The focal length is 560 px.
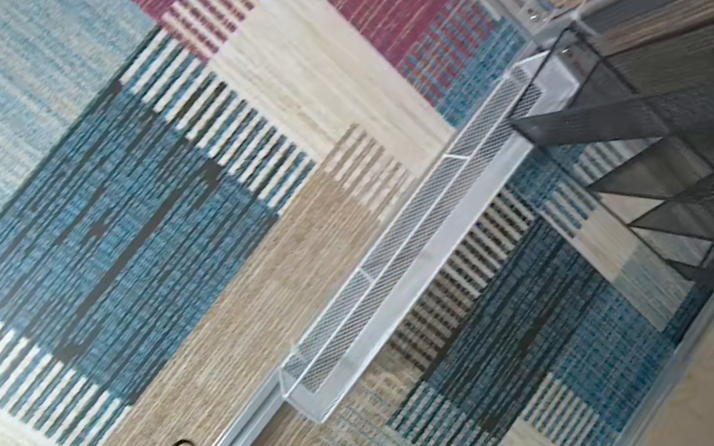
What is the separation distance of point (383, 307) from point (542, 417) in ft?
1.004

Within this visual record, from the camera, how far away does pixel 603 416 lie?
744mm

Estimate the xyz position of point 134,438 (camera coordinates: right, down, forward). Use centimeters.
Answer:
(-24.1, 22.6, 66.1)

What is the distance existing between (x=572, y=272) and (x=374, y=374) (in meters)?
0.291

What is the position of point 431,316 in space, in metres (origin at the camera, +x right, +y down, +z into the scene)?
(0.099, 0.112, 0.702)

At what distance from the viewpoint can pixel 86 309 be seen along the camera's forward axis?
2.117ft

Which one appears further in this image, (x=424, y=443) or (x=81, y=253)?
(x=424, y=443)

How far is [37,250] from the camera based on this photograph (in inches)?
24.96

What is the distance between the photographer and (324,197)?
26.57 inches

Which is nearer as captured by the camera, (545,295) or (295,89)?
(295,89)

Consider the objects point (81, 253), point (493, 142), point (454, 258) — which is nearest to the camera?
point (493, 142)

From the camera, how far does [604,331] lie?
0.735 m

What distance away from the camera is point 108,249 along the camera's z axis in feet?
2.113

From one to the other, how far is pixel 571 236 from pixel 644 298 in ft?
0.475

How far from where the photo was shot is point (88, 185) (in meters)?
0.637

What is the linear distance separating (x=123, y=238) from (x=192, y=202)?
79 millimetres

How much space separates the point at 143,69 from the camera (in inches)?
25.07

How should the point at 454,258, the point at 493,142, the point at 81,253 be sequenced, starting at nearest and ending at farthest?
the point at 493,142 → the point at 81,253 → the point at 454,258

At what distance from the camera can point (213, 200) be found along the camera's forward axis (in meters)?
0.656

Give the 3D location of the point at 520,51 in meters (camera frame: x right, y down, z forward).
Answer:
(0.211, -0.202, 0.694)

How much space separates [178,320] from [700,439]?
0.598 metres

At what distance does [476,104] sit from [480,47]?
0.066 m

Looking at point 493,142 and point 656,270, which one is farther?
point 656,270
